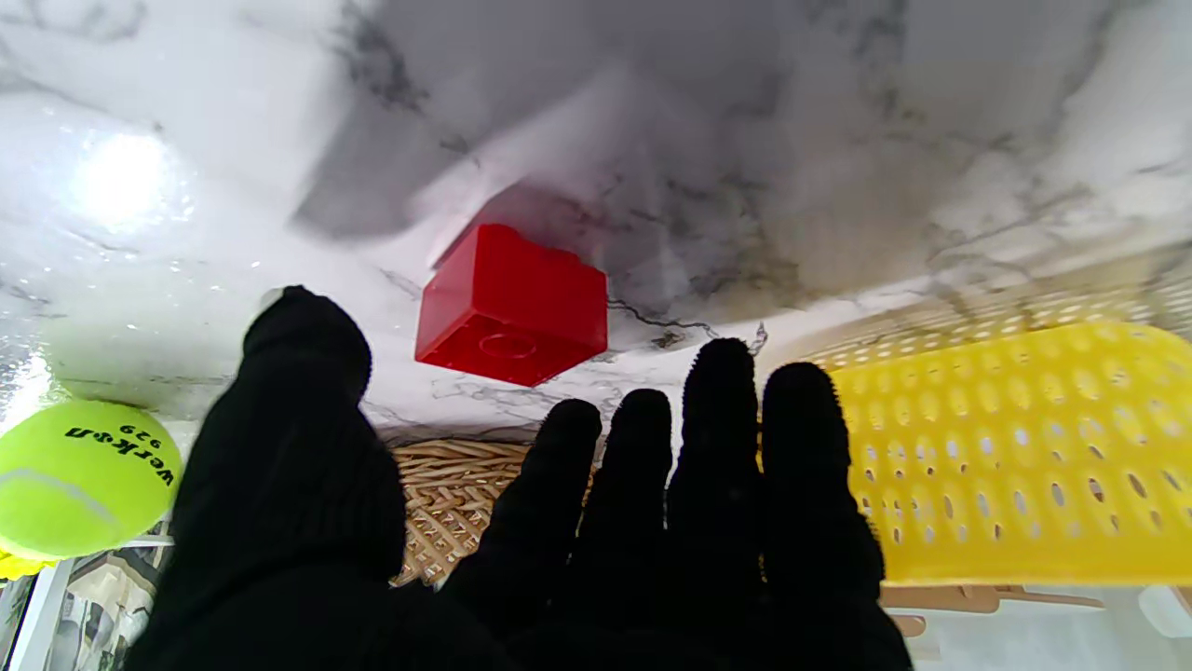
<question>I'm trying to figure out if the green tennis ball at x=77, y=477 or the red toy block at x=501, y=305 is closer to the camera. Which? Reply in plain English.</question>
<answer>Depth-wise, of the green tennis ball at x=77, y=477 and the red toy block at x=501, y=305, the nearer is the red toy block.</answer>
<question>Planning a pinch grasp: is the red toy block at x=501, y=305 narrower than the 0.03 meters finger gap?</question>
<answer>Nope</answer>
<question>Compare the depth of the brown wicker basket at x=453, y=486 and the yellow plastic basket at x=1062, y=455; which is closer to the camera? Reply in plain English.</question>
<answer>In the comparison between the brown wicker basket at x=453, y=486 and the yellow plastic basket at x=1062, y=455, the closer to the camera is the yellow plastic basket.</answer>
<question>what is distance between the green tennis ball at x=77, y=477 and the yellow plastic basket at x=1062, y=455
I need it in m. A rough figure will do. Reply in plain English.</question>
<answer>Between the green tennis ball at x=77, y=477 and the yellow plastic basket at x=1062, y=455, the distance is 0.31 meters.</answer>
